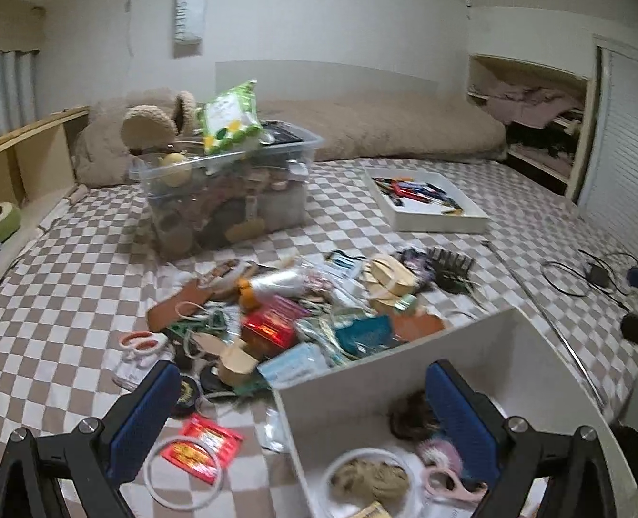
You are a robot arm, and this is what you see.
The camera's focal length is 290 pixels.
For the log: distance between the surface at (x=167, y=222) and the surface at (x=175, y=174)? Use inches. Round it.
4 in
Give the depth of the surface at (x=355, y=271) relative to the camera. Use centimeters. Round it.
50 cm
